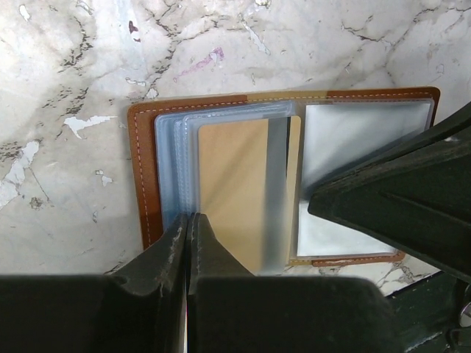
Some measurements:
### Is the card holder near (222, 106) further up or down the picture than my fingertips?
up

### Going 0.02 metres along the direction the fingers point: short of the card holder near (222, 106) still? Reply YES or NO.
YES

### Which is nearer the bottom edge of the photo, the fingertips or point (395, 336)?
point (395, 336)

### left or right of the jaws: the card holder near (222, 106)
right

